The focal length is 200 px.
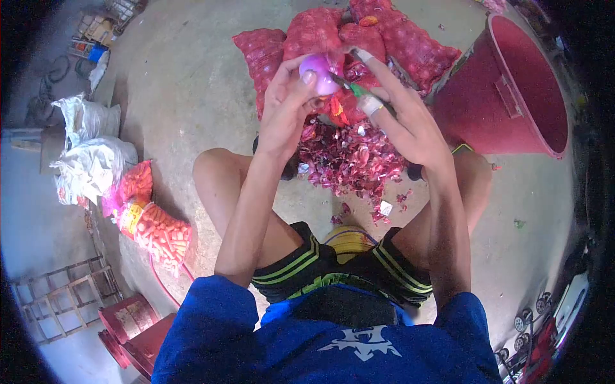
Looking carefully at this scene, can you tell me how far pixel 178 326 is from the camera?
200 mm

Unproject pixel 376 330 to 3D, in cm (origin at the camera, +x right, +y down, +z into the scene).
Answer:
(10.5, 18.9, 20.8)

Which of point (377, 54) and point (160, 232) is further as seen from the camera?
point (160, 232)

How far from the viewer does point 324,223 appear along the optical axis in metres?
0.821

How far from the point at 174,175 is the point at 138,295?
4.447 ft

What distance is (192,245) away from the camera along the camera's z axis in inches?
38.22

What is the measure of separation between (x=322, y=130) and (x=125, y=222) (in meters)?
1.099

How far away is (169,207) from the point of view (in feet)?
3.289

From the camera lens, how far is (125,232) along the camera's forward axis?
2.516 ft

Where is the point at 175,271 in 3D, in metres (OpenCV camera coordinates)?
(-0.685, 0.435, 0.869)

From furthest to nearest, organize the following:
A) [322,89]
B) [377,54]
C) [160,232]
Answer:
[160,232] > [377,54] > [322,89]

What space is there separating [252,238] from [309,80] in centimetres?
24.0

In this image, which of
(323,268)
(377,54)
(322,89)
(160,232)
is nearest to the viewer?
(322,89)

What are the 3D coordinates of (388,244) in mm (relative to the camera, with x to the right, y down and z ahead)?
(204, 121, 418)

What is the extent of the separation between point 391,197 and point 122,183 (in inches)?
55.42

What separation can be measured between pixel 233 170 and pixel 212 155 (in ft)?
0.191

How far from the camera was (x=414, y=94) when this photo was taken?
0.621 feet

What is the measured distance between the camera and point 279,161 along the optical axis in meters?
0.284

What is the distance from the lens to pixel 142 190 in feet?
2.819

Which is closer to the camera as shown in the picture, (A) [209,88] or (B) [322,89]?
(B) [322,89]

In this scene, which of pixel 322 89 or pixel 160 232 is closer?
pixel 322 89

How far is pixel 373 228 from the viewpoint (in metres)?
0.777

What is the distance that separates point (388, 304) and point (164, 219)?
105.1cm
